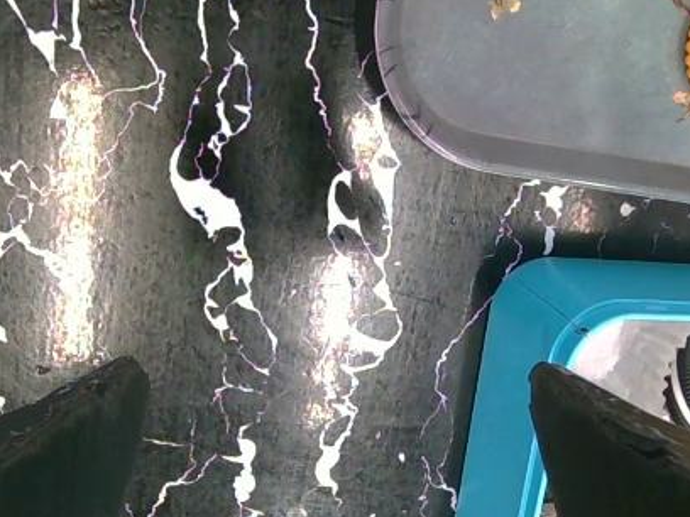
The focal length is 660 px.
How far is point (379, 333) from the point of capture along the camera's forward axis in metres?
0.251

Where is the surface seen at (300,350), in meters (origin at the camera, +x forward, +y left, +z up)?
(0.248, 0.017, -0.035)

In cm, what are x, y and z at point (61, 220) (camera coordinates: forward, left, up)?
(22.2, 9.5, 1.3)

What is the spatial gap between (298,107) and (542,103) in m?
0.085

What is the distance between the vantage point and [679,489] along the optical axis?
84 millimetres

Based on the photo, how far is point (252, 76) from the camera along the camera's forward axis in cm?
21.9

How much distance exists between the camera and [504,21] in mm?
222

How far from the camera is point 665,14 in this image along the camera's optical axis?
0.228 metres

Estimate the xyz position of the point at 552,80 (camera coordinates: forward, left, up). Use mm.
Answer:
(230, -72, 62)

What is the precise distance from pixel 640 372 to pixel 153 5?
218mm

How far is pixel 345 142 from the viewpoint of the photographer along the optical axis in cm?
23.0

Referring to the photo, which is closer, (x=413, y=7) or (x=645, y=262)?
(x=413, y=7)

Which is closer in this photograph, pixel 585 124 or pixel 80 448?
pixel 80 448

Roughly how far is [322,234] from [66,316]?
95mm

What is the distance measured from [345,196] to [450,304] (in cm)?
5.9

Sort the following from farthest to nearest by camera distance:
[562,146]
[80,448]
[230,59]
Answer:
1. [562,146]
2. [230,59]
3. [80,448]

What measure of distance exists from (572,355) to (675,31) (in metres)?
0.121

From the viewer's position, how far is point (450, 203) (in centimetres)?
24.2

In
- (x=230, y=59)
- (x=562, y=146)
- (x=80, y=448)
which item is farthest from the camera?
(x=562, y=146)

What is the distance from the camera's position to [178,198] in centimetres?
22.6

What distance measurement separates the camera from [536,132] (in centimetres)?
23.5

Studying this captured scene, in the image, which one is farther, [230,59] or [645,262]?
[645,262]

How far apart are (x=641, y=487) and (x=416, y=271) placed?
157mm
